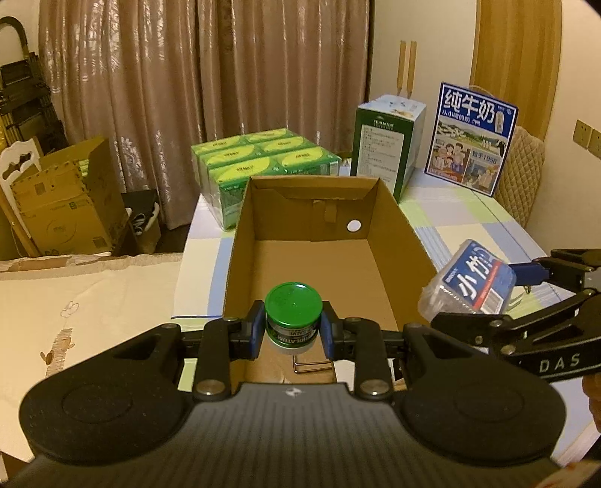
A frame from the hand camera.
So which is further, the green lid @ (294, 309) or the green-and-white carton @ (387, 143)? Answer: green-and-white carton
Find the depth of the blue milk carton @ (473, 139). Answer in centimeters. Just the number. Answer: 60.6
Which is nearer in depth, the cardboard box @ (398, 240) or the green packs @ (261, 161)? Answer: cardboard box
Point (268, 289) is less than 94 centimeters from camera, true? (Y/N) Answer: Y
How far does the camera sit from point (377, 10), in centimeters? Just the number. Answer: 100.6
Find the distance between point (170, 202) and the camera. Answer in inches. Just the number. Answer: 63.1
